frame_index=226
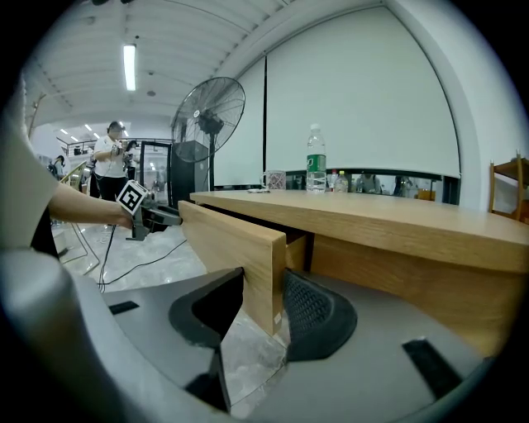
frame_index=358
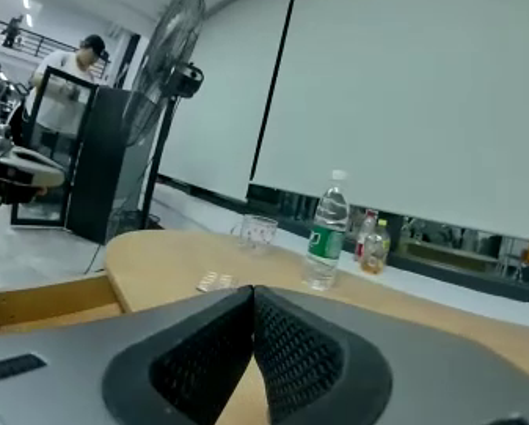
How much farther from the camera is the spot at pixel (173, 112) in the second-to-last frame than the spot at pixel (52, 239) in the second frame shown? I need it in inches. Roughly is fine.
51
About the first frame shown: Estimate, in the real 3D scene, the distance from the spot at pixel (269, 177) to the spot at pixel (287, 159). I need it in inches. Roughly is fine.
30
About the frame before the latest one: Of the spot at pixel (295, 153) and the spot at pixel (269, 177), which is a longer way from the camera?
spot at pixel (295, 153)
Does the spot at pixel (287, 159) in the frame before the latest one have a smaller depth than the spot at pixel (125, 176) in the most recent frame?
yes
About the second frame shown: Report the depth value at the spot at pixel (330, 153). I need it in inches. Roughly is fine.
46
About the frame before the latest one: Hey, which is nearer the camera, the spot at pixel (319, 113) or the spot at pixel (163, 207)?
spot at pixel (163, 207)
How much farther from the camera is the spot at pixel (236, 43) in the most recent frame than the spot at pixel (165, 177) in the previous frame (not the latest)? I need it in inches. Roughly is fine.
18
